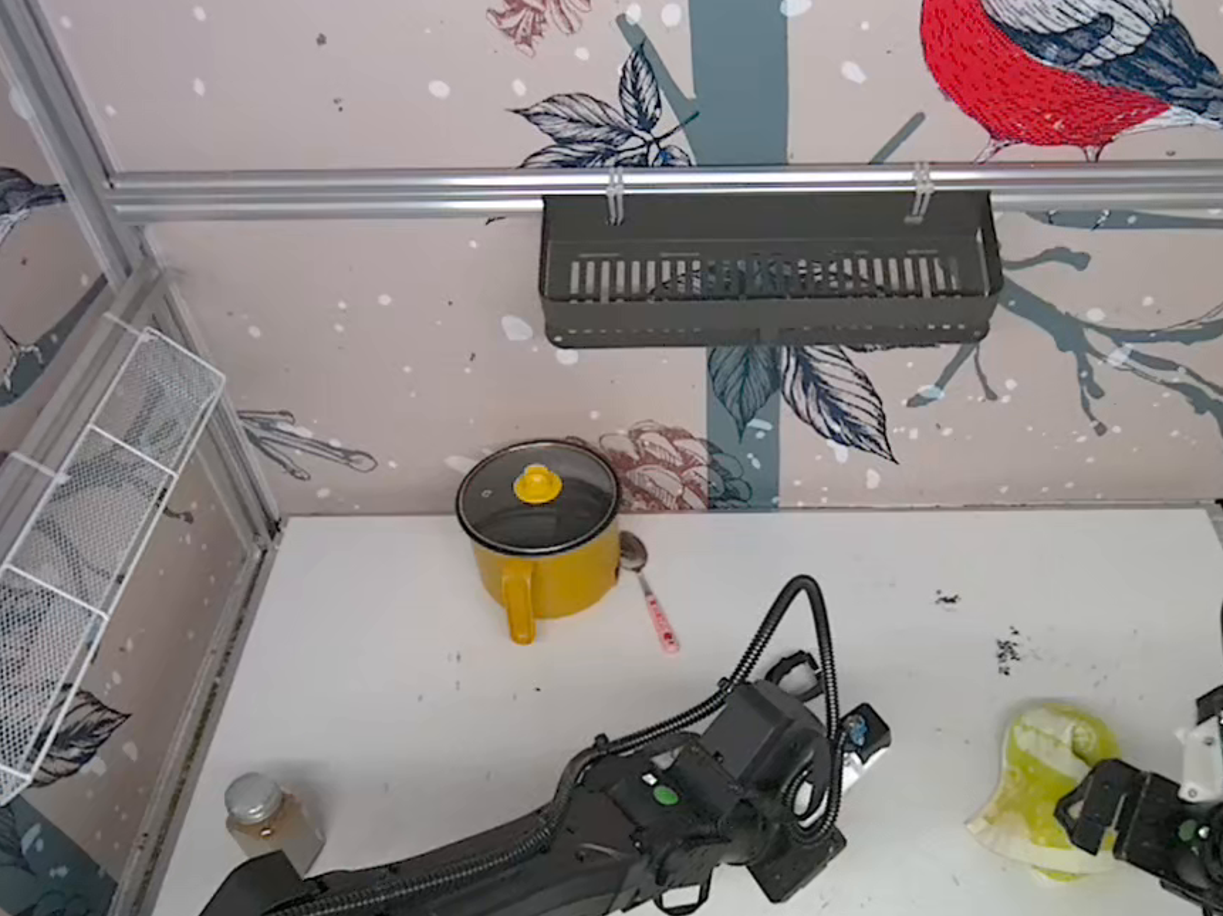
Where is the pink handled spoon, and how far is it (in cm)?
(632, 551), 118.7 cm
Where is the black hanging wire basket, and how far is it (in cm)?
(916, 267), 95.7 cm
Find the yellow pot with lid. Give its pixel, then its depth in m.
(537, 514), 1.087 m
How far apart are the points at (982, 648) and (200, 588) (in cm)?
88.0
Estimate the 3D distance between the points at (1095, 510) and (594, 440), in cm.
61.9
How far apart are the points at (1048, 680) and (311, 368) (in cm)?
86.1
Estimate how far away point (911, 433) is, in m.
1.204
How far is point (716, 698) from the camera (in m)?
0.663
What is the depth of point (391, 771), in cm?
102.5
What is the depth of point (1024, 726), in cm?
97.1
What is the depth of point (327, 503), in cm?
125.9
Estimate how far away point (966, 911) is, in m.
0.926
